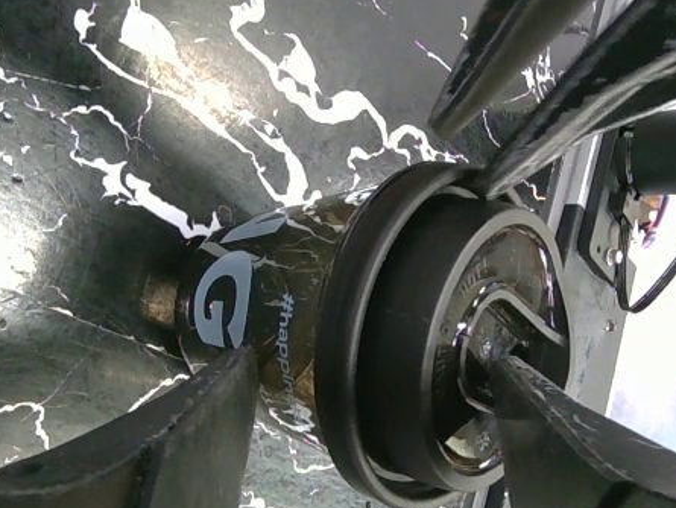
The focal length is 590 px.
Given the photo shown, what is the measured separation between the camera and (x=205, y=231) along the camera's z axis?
0.694 ft

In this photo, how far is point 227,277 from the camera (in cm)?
17.0

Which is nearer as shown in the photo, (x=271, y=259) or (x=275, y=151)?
(x=271, y=259)

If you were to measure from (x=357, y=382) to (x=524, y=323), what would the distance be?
5.3cm

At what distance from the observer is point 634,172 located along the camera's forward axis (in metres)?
0.43

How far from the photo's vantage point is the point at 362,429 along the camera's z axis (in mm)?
127

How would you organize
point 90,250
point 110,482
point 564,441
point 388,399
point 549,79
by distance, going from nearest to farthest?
1. point 110,482
2. point 564,441
3. point 388,399
4. point 90,250
5. point 549,79

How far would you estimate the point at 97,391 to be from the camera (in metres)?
0.19

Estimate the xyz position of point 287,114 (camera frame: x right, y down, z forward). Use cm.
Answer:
(-1.9, -5.3, 23.5)

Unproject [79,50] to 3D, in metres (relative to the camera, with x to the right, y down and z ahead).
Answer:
(-0.075, -0.059, 0.183)

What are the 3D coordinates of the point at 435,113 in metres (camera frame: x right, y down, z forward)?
(0.024, -0.034, 0.146)

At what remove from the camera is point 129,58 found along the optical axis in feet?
0.63

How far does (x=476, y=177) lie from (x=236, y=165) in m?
0.10

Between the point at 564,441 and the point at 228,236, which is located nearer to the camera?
the point at 564,441

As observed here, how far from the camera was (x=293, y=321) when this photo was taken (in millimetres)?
140

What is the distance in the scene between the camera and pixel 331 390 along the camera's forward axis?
122mm

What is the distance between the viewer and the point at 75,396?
0.18 meters

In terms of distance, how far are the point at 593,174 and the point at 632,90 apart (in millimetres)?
339

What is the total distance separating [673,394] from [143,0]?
592 millimetres

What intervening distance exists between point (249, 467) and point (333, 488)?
48 millimetres

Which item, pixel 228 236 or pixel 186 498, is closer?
pixel 186 498

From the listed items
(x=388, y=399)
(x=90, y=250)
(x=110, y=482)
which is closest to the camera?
(x=110, y=482)

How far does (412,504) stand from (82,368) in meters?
0.11
